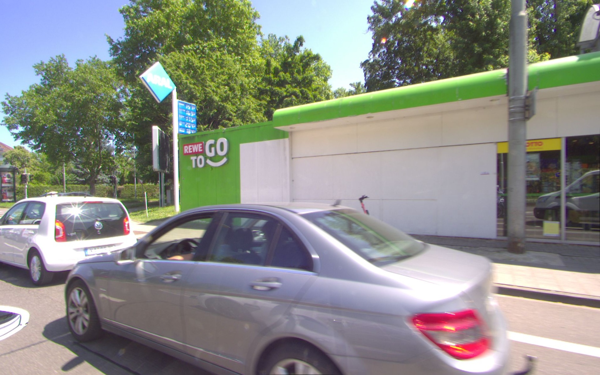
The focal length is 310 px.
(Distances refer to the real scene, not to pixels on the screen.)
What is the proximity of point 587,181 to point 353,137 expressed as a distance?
605 cm

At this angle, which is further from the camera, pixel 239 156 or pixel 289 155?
pixel 239 156

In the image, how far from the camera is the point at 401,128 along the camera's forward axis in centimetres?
898

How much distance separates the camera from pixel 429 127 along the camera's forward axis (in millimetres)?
8589

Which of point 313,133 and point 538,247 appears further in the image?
point 313,133

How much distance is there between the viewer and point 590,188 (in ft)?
25.2

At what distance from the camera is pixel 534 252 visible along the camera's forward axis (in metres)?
6.77

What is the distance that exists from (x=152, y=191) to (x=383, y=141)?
218ft

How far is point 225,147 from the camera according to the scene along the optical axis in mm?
12160

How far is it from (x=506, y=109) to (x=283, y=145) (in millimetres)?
6607

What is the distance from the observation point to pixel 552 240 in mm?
7275

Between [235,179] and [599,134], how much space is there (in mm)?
10646

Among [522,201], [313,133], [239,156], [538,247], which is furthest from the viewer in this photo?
[239,156]

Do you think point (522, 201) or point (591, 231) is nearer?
point (522, 201)

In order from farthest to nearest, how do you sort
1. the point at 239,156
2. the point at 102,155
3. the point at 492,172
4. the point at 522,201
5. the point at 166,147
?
the point at 102,155
the point at 166,147
the point at 239,156
the point at 492,172
the point at 522,201

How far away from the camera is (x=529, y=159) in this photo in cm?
734

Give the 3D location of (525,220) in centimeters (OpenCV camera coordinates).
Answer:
(482, 57, 657)

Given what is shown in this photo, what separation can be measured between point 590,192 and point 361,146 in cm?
586

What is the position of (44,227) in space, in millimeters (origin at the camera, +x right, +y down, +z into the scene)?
(-4340, 560, 5209)

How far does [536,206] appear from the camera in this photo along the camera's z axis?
298 inches

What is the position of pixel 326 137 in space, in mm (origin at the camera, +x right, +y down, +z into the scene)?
(884, -1791, 10245)

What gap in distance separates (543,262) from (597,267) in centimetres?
80

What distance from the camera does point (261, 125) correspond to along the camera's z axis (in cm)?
1139
